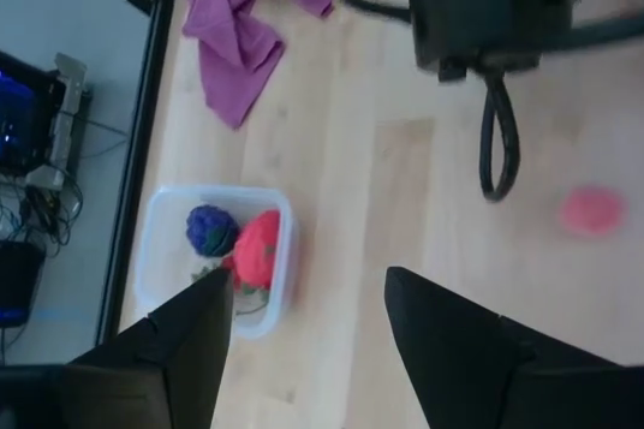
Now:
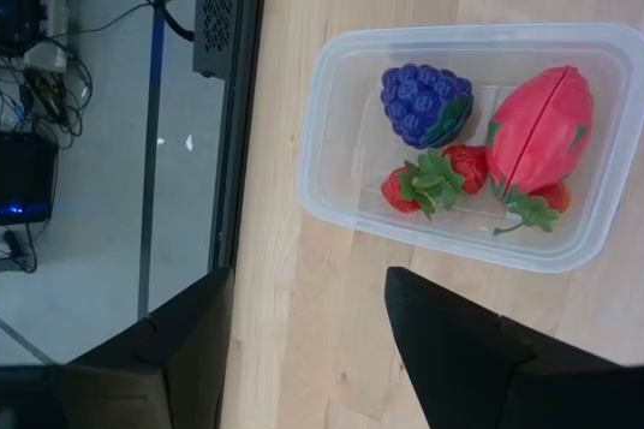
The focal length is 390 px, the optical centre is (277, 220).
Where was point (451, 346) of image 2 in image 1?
on the gripper
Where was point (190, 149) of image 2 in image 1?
hidden
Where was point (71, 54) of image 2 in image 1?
[68, 175]
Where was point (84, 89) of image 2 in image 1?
[76, 204]
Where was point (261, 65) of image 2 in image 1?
[141, 200]
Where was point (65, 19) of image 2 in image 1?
[68, 147]
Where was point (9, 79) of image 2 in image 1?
[11, 195]
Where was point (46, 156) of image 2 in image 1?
[32, 264]
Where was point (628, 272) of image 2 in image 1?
[327, 342]
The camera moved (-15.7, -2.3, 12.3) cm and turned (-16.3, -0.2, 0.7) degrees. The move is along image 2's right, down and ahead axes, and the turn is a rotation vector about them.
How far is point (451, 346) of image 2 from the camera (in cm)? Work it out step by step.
Match in image 1: it moves with the camera, so can't triangulate
Depth ≈ 7.4 cm
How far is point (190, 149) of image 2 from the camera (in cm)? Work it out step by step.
Match in image 1: hidden, so can't triangulate
Depth ≈ 157.7 cm
